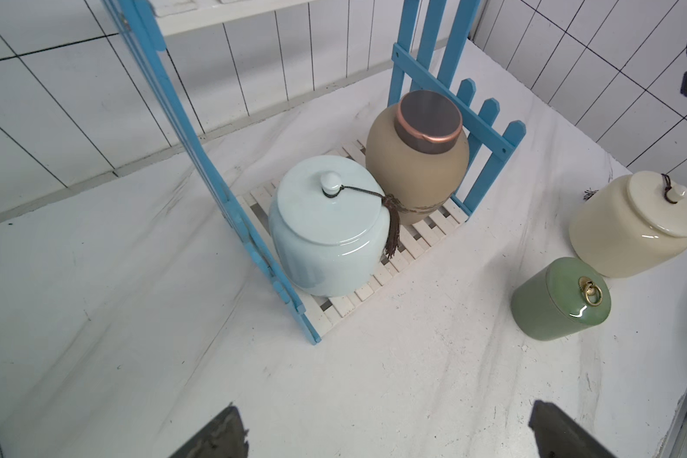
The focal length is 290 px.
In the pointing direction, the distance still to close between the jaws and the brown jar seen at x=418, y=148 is 0.25 metres.
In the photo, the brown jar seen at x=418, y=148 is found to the right of the gripper.
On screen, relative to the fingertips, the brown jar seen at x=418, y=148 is higher.
